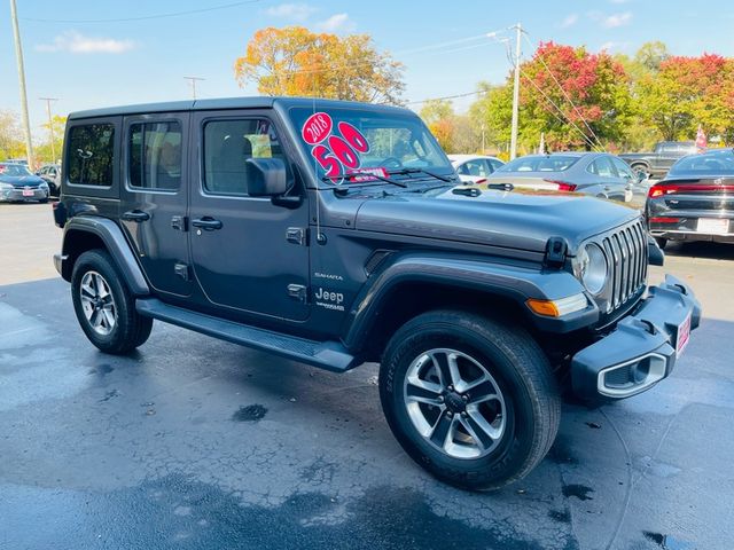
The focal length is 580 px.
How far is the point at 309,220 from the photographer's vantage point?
316 centimetres

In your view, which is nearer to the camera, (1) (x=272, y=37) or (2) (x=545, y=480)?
(2) (x=545, y=480)

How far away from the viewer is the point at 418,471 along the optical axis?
298 centimetres

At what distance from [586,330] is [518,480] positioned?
0.81 m

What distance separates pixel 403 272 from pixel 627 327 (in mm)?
1068

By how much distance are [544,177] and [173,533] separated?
25.1 feet

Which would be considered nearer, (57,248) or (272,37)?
(57,248)

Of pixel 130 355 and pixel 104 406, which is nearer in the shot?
pixel 104 406

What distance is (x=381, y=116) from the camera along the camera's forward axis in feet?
12.8

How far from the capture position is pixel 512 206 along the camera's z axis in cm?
281

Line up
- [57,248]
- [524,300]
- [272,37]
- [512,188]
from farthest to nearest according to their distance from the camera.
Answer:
[272,37] > [57,248] > [512,188] > [524,300]

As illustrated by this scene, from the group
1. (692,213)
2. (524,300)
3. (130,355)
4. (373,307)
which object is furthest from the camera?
(692,213)

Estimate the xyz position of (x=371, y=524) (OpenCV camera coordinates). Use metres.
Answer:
(0.02, 1.10, 2.55)

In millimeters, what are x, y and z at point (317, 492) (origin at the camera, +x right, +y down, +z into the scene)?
(-242, 1055, 2803)

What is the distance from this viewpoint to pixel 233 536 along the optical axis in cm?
247

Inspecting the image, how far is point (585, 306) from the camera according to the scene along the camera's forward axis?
252 centimetres

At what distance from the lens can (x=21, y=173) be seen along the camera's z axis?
21.4m

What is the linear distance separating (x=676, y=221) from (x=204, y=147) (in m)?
6.61

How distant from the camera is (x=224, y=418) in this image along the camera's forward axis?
3607mm

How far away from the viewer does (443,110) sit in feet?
256

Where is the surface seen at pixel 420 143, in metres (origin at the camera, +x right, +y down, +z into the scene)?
(0.38, -0.93, 4.08)

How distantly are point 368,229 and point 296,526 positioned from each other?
4.71 feet

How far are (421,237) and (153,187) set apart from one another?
221 cm
